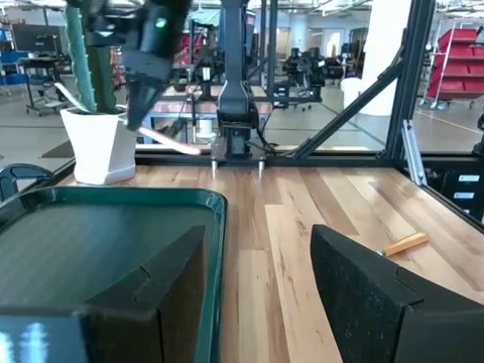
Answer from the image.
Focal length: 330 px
Based on the wrist camera, what up or down move of the end effector aligns it with the tray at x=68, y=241, in centimeters? No need to be exact. Spell it out.
Seventeen centimetres down
Does the tray lie left or right of the jaws?
Left
Given the gripper's current pointing direction, how far ahead of the fingertips is the tray, in centimeters? No need to be exact. Spell it out.
Thirty centimetres
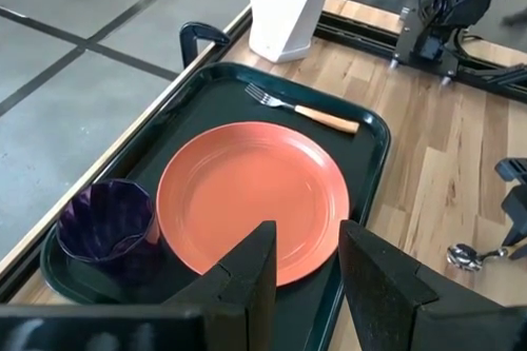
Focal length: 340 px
Does the cup lie left or right of the jaws?
Left
Given the gripper's current pointing direction, how far ahead of the fingertips is the cup, in centimeters? No need to be exact. Spell it out.
Twenty-five centimetres
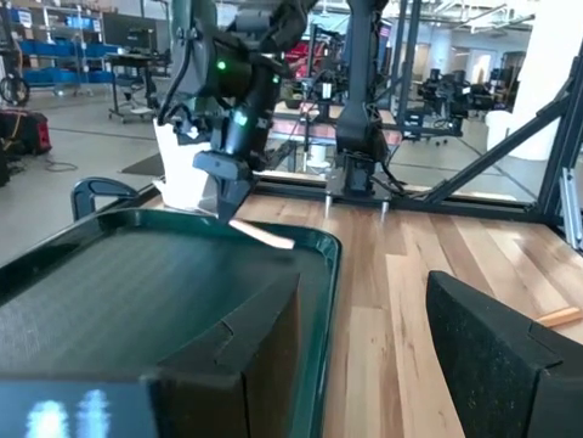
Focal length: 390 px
Does the tray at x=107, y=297 lie left or right of the jaws?
Left
Given the gripper's current pointing direction, how far ahead of the fingertips is the tray, in centimeters? No need to be exact. Spell it out.
Twenty-six centimetres
